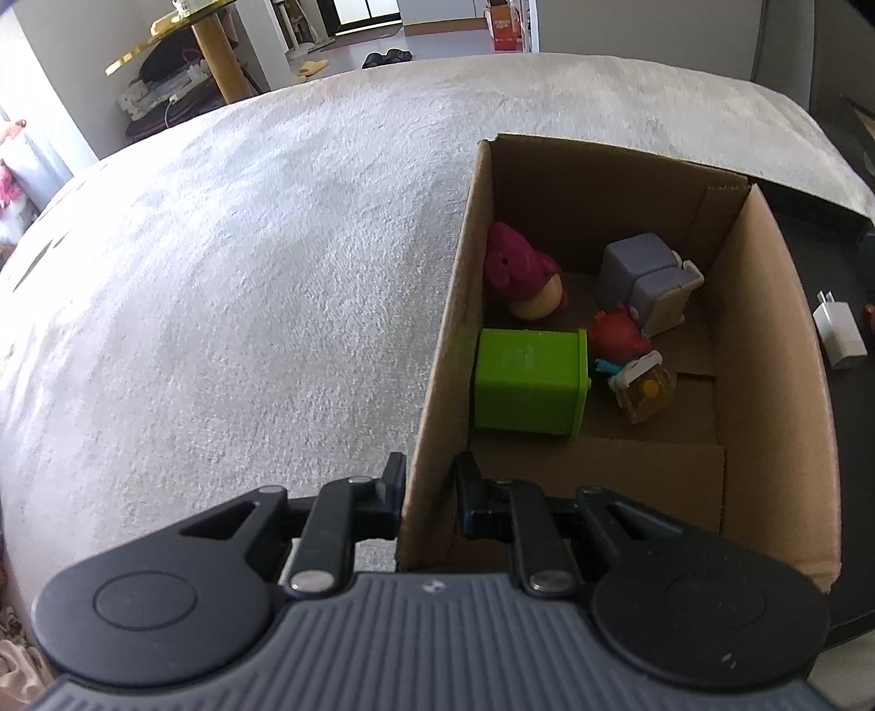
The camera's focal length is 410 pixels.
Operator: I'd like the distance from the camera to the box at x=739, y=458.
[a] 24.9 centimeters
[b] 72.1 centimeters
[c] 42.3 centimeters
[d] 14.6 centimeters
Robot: d
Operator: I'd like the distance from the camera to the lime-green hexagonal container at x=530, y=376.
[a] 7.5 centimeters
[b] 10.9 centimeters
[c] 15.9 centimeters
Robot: c
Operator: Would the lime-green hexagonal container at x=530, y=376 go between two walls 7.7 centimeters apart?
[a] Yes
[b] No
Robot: a
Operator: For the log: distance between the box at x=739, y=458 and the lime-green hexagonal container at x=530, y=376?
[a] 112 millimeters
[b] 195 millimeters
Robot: a
